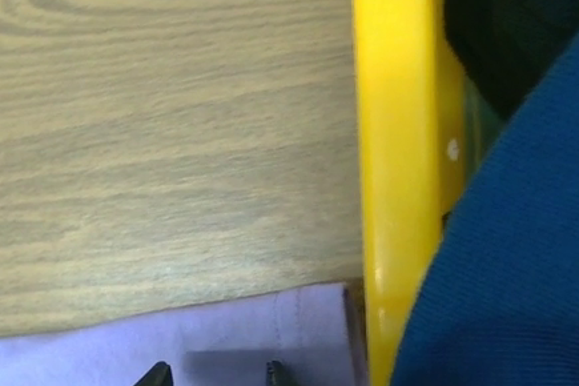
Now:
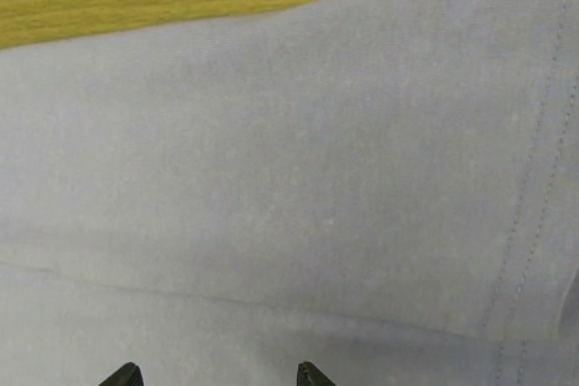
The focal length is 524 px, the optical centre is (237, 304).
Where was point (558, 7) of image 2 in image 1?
[280, 326]
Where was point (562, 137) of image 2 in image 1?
out of view
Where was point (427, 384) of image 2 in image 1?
out of view
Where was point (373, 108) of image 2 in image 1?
out of view
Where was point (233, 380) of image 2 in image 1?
out of view
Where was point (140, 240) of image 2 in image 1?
out of view
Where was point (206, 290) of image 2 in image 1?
out of view
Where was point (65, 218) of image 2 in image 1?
out of view
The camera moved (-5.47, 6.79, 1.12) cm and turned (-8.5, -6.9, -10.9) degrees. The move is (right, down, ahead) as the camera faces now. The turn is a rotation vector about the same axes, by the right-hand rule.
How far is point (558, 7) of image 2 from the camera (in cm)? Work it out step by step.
Match in image 1: (280, 326)
Lens distortion: small
Without the rotation = (280, 326) rotated by (8.5, 6.9, 10.9) degrees = (347, 262)
Disparity in y = 262 - 7 = 255 px
Pixels from centre = 262 - 304 = -42 px
Depth = (focal length · move down - pixels from centre · move ahead) / disparity = (524 · 6.79 - (-42) · 1.12) / 255 = (3557.96 - (-47.04)) / 255 = 3605 / 255 = 14.1 cm
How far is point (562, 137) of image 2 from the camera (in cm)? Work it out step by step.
Match in image 1: out of view, so can't triangulate
Depth ≈ 14.3 cm
